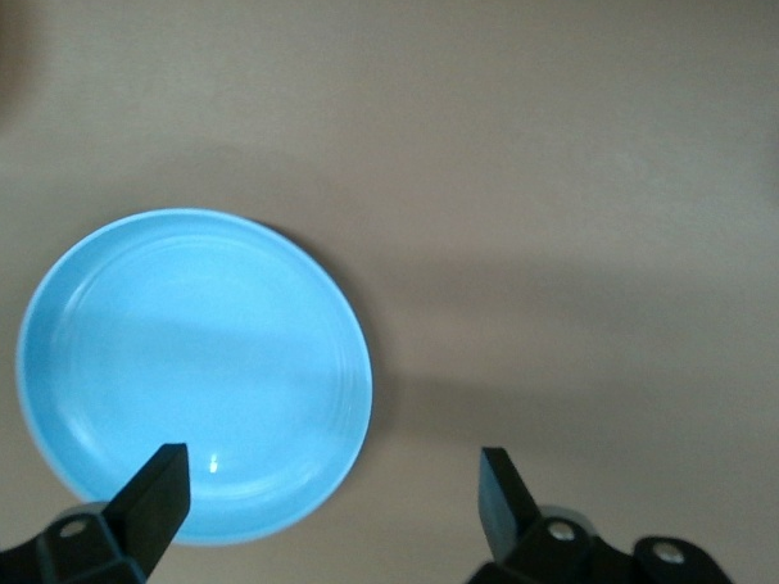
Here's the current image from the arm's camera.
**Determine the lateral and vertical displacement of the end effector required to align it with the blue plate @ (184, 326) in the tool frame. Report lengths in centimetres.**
9.6 to the left, 1.7 up

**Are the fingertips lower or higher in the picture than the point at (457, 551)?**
higher

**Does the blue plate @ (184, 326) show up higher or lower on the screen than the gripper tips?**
higher

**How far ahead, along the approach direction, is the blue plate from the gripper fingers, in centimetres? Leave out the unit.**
12.6

